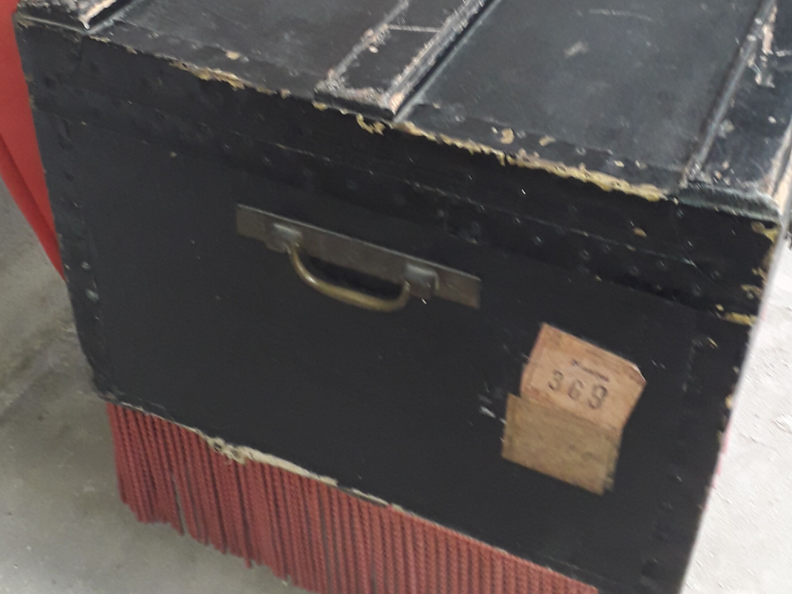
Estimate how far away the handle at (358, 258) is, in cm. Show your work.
Endpoints: (238, 233), (478, 306)
True size ≈ 16.4 cm
Size in pixels = √((478 - 238)² + (306 - 233)²) = 251 px
Focal length ≈ 1150 px
Depth = focal length · true size / size in pixels = 1150 · 16.4 / 251 = 75.1 cm
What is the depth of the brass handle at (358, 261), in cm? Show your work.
Endpoints: (237, 231), (479, 305)
True size ≈ 16.5 cm
Size in pixels = √((479 - 237)² + (305 - 231)²) = 253 px
Depth = focal length · true size / size in pixels = 1150 · 16.5 / 253 = 75.0 cm
